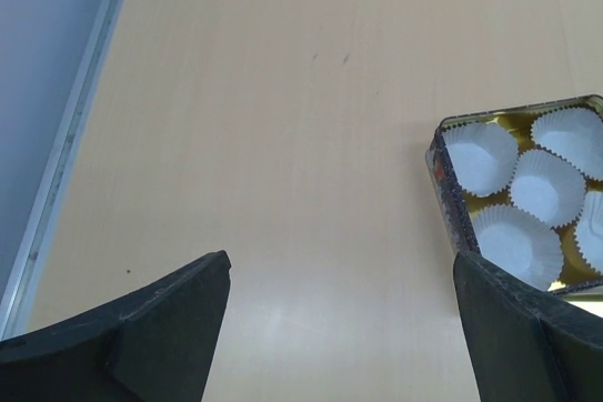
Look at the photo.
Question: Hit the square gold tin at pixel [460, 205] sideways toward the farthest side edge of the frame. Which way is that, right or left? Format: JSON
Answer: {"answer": "left"}

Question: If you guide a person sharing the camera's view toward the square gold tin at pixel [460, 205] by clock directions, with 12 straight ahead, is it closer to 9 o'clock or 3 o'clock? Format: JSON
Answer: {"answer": "3 o'clock"}

